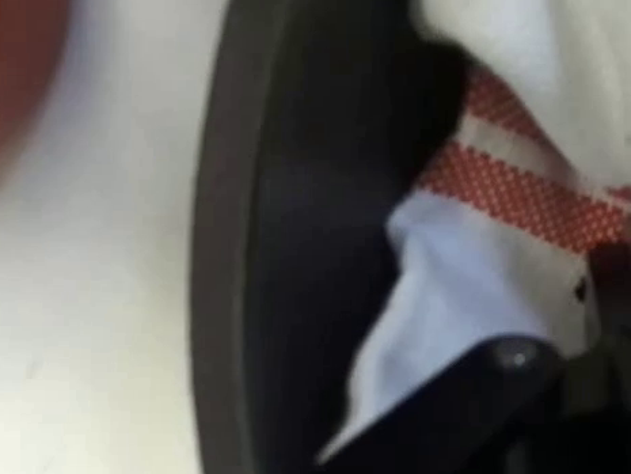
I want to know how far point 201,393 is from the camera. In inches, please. 5.4 in
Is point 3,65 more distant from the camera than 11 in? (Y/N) N
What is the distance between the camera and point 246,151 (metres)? 0.126 m
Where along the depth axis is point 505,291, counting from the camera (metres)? 0.157 m
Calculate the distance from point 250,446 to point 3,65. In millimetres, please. 71 mm
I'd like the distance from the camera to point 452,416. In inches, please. 4.3 in
